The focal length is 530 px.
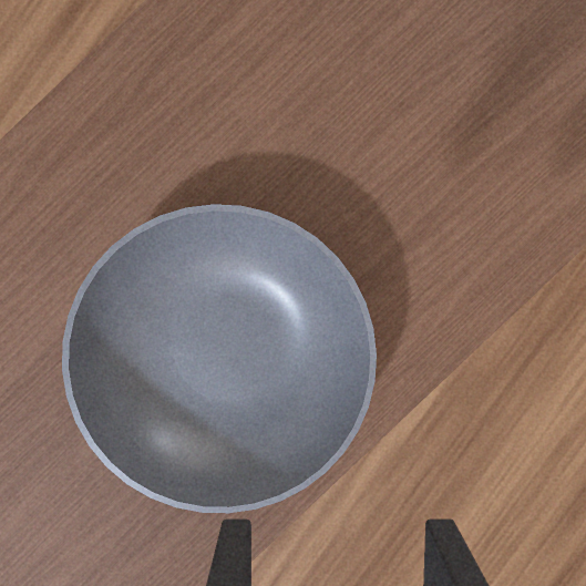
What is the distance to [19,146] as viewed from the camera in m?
0.276

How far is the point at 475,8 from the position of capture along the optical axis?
0.281 meters

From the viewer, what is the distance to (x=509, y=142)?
0.940 ft

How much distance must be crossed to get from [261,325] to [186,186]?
0.273 ft

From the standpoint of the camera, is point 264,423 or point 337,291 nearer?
point 337,291

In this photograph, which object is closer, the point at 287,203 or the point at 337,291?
the point at 337,291

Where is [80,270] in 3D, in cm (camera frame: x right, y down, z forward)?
(-11.2, -1.2, 28.1)

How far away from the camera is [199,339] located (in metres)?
0.282

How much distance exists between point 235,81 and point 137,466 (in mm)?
201

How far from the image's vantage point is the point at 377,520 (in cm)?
29.8

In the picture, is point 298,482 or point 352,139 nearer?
point 298,482

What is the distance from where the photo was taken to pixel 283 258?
0.882 ft

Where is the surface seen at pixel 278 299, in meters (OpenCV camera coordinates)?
(-0.008, 0.004, 0.282)

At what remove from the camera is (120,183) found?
10.99 inches

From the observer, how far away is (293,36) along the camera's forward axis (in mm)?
278

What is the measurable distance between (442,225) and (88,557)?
0.266 meters

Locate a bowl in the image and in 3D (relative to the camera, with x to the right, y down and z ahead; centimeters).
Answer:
(218, 358), at (-4.0, 3.5, 28.3)

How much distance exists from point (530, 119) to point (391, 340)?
0.141m
